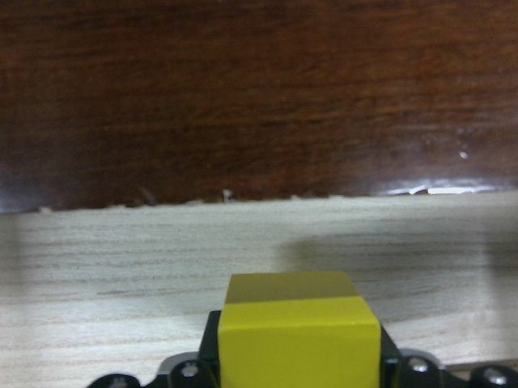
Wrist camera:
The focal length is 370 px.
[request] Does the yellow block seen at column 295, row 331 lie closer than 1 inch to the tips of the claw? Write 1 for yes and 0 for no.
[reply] 0
